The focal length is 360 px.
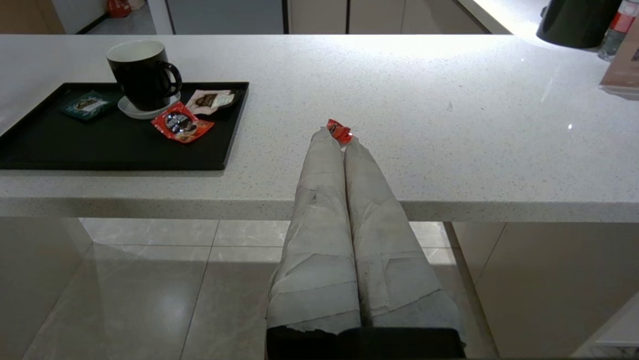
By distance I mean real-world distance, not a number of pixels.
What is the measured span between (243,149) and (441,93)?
0.39m

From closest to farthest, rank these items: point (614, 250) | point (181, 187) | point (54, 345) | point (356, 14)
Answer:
point (181, 187), point (614, 250), point (54, 345), point (356, 14)

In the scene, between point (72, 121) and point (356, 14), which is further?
point (356, 14)

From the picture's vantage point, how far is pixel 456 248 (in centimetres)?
147.3

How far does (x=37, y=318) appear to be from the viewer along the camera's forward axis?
3.836 feet

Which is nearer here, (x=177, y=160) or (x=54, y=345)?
(x=177, y=160)

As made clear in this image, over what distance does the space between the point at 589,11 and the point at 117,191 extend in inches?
40.57

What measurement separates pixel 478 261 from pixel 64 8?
3904 millimetres

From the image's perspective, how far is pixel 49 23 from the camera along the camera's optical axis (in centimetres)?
271.4

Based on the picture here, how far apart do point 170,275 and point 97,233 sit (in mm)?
415

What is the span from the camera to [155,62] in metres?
0.55

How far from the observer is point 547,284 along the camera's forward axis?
91.4cm

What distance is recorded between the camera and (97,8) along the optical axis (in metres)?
3.64

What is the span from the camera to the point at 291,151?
1.734 ft

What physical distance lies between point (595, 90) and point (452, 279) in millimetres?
873

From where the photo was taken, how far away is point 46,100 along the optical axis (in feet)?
2.00

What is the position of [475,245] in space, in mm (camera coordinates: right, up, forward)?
(553, -232, 1283)

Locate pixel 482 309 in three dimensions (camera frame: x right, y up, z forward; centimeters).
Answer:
(57.2, -45.5, 127.0)

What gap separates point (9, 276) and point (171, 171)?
982 mm

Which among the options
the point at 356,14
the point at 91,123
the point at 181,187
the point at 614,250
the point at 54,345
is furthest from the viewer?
the point at 356,14

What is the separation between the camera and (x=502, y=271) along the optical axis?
109.8cm

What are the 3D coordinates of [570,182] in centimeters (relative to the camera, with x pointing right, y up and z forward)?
(34.2, -0.3, 49.1)

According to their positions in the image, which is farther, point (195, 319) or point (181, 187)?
point (195, 319)
